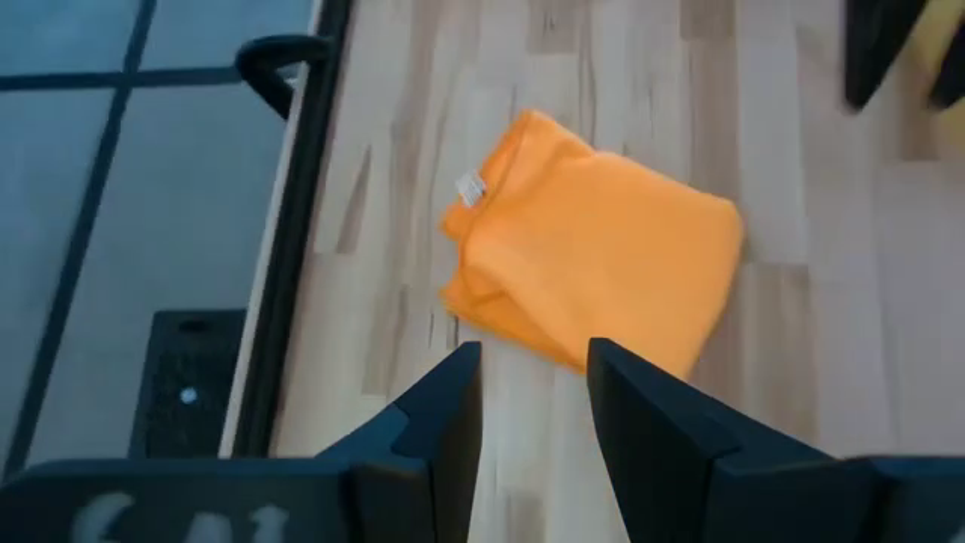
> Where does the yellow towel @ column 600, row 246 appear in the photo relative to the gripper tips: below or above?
above
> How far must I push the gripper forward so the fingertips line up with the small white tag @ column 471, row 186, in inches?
11.8 inches
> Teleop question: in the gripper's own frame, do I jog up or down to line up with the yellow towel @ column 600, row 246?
down
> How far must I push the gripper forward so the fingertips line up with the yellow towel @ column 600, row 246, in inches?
10.0 inches
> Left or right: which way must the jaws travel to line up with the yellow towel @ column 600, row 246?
right
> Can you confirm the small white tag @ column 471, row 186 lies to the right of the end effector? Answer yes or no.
no
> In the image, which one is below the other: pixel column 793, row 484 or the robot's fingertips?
pixel column 793, row 484
